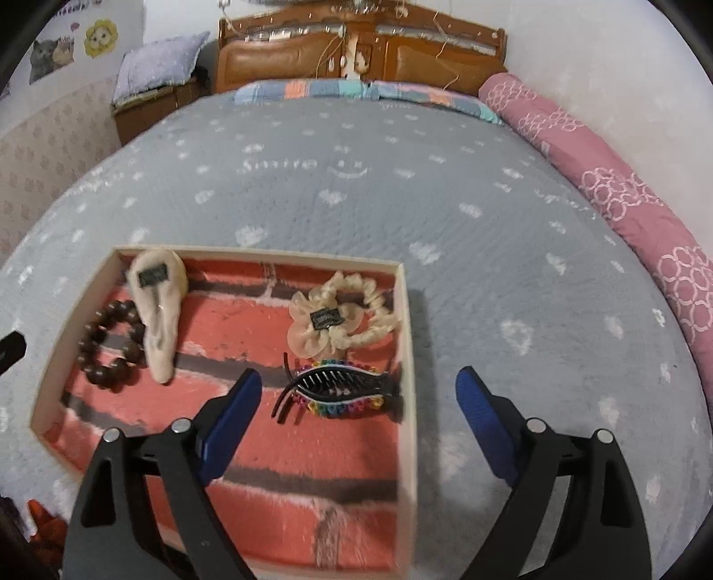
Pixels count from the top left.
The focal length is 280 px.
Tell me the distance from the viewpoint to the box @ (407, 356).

roughly 17.8 cm

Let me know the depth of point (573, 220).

roughly 41.2 cm

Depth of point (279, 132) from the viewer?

roughly 59.0 cm

